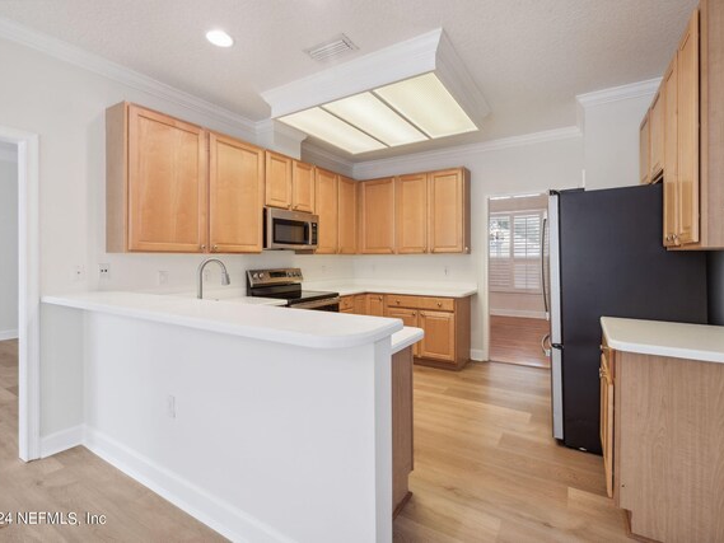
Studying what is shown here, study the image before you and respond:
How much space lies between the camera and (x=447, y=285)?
15.3 feet

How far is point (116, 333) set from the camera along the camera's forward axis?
2.30m

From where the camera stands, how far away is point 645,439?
156cm

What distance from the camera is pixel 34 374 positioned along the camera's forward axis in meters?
2.37

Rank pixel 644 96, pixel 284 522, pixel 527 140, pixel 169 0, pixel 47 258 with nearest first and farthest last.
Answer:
pixel 284 522, pixel 169 0, pixel 47 258, pixel 644 96, pixel 527 140

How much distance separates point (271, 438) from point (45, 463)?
72.3 inches

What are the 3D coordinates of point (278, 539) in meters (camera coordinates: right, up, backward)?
(-0.36, -1.15, -1.56)

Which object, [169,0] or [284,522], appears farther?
[169,0]

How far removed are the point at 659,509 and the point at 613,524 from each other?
10.4 inches

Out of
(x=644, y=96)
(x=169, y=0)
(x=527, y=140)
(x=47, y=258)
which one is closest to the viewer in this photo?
(x=169, y=0)

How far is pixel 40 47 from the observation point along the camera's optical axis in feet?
7.75

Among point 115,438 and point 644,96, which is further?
point 644,96

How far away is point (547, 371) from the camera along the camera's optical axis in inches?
157

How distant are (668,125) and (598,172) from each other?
1.13 m

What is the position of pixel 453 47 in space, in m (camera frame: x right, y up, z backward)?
(0.61, 1.49, -2.40)

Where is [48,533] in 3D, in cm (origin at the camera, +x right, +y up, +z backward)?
(-147, -123, -175)

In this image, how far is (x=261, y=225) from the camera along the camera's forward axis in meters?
3.47

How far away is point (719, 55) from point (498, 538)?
2242mm

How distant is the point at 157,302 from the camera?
2.06 m

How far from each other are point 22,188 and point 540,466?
3614 mm

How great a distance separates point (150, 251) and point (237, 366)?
1468 mm

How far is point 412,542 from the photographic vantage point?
1636 millimetres

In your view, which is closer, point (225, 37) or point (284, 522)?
point (284, 522)
